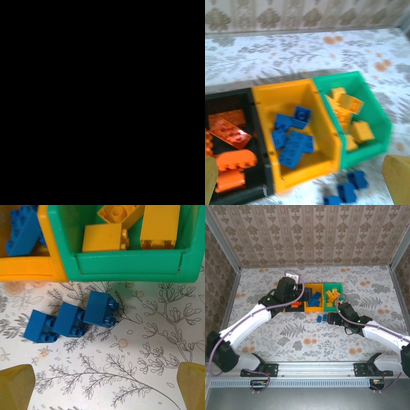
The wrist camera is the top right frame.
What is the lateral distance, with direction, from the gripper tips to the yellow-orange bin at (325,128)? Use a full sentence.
The side-to-side move that centers the gripper on the yellow-orange bin at (325,128) is 0.050 m right.
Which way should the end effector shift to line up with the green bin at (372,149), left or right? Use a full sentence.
Relative to my fingers, the green bin at (372,149) is on my right.
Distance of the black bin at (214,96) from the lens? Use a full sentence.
The range from the camera to the black bin at (214,96) is 0.276 m.
